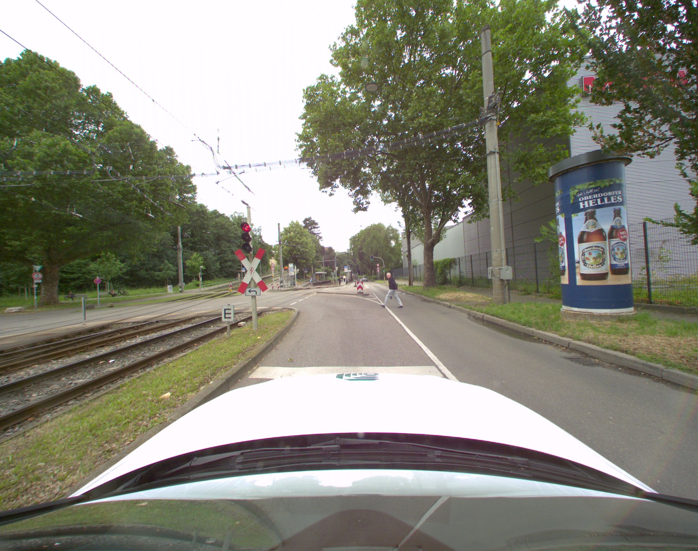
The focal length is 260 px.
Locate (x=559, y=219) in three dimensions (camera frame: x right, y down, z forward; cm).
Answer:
(558, -147, 711)

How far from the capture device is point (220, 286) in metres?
53.9

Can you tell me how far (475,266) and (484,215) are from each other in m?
6.00

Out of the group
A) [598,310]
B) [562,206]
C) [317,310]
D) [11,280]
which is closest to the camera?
[598,310]

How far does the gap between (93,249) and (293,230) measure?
35665mm

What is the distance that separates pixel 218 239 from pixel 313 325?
6637 cm

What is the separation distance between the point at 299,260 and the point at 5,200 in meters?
42.0

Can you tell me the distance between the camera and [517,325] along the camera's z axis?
23.7 feet

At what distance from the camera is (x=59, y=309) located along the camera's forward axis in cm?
2285

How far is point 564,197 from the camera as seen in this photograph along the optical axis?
6921 mm

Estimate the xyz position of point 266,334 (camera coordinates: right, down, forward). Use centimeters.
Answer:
(-223, 151, 664)

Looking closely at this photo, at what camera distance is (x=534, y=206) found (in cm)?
1730

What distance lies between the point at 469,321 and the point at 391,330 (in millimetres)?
3278

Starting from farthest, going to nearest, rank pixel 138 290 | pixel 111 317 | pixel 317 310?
pixel 138 290
pixel 111 317
pixel 317 310

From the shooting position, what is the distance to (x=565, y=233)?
6.98m

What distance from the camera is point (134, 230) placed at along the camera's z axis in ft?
92.8

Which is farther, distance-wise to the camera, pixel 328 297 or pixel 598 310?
pixel 328 297

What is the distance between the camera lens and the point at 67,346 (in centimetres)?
766

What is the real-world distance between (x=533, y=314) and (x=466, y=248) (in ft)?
72.7

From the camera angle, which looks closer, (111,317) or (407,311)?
(407,311)

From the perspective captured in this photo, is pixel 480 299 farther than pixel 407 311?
Yes

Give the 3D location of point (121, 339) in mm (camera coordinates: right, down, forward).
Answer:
(-7559, 2089, 8477)

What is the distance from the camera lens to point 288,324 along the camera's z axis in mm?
7828
